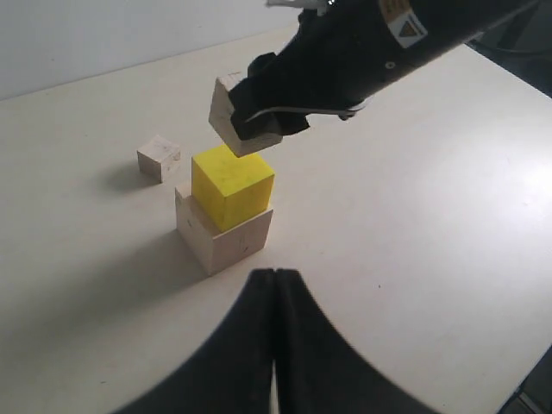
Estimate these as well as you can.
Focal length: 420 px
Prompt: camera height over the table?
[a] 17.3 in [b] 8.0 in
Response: a

